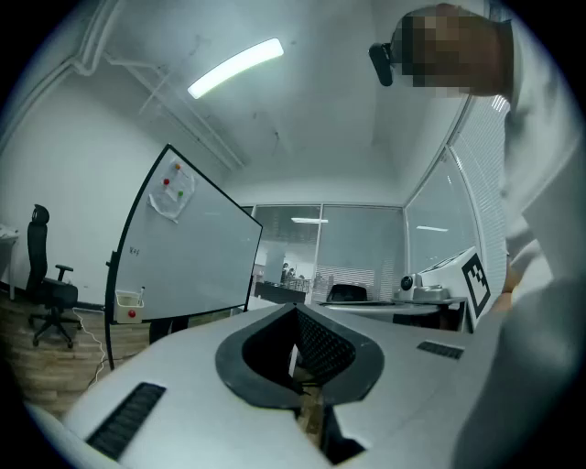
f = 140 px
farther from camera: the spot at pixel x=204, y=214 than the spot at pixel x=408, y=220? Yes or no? no
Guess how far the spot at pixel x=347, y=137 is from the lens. Roughly 210 centimetres.
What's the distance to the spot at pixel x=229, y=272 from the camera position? I'd estimate 109 centimetres.
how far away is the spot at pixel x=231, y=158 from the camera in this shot Around 284 centimetres.
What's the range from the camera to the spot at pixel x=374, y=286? The spot at pixel x=374, y=286 sits about 160 centimetres away.
